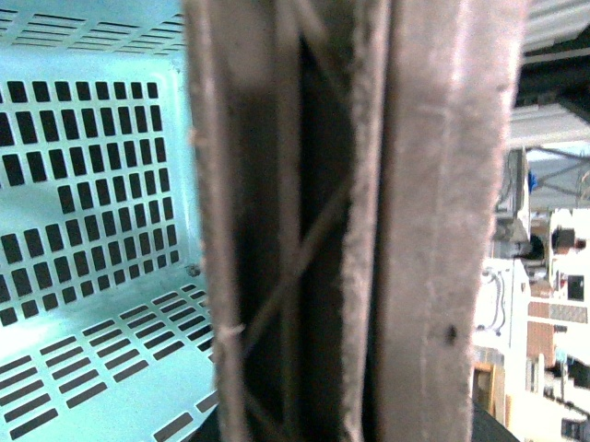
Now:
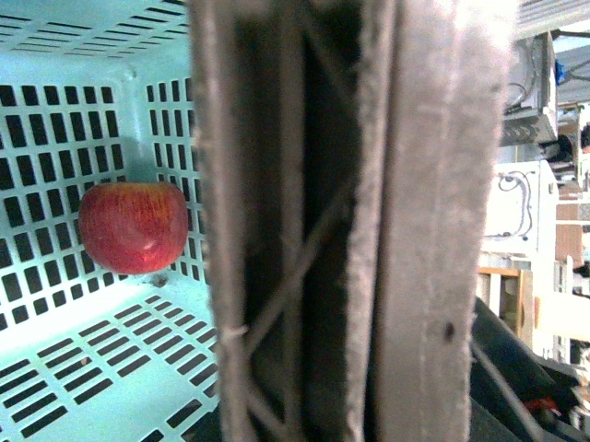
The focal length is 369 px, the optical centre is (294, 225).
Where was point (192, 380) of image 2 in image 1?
out of view
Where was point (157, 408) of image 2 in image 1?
out of view
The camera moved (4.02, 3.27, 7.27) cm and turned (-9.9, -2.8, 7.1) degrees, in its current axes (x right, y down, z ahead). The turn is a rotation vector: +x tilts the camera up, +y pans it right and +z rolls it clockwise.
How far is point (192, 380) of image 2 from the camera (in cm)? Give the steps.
In image 1: out of view, so can't triangulate
Estimated depth ≈ 25.7 cm
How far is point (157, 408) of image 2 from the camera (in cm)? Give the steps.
In image 1: out of view, so can't triangulate
Estimated depth ≈ 23.2 cm
